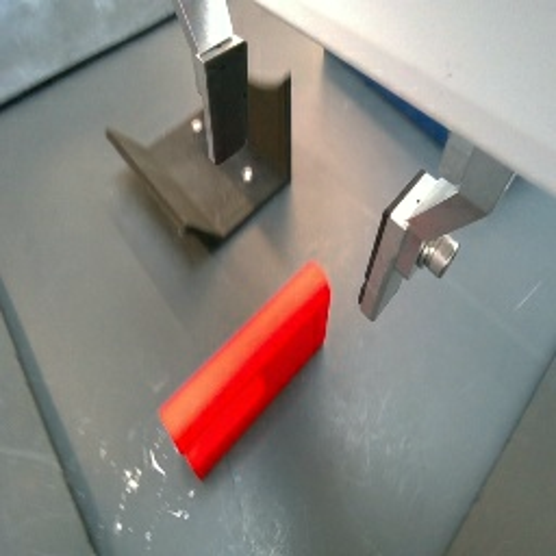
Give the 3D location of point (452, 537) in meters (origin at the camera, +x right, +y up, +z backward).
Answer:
(0.094, -0.100, -0.175)

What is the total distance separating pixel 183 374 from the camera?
223 mm

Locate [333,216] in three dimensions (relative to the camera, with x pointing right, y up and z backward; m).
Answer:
(0.051, 0.040, -0.280)

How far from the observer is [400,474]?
0.190 meters

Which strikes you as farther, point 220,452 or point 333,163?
point 333,163

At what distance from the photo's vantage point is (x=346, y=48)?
77 mm

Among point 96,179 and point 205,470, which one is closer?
point 205,470

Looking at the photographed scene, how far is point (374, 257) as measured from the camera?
0.118 m

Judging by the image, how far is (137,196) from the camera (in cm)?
30.2

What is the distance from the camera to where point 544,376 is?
202 mm

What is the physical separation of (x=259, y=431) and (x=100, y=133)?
285 millimetres

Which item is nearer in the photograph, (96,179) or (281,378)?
(281,378)

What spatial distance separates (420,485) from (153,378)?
0.168 meters

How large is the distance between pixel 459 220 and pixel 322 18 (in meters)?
0.054

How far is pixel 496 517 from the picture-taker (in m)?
0.163

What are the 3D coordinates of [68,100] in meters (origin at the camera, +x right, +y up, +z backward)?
(-0.227, 0.150, -0.376)

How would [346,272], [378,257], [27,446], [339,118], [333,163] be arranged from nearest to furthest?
[378,257] < [27,446] < [346,272] < [333,163] < [339,118]

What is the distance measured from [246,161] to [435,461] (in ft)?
0.737

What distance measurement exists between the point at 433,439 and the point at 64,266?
28.1cm

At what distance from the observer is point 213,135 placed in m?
0.161

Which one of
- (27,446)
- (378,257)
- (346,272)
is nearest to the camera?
(378,257)

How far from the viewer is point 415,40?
2.57 inches

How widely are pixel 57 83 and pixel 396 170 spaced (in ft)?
1.264
